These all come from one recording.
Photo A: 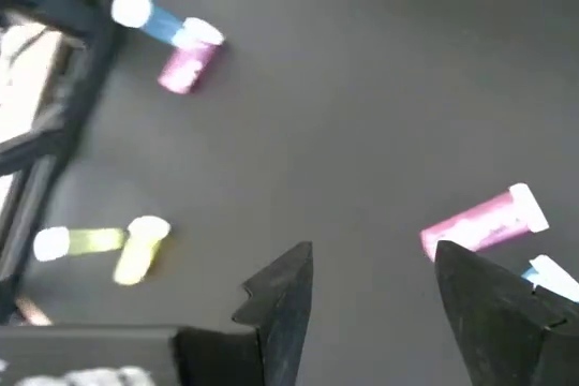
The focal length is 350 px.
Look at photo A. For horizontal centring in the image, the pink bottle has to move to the left.
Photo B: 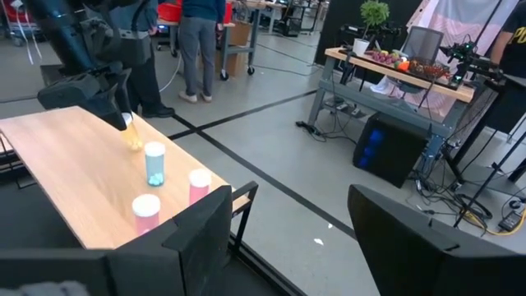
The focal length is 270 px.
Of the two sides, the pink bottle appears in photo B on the left.
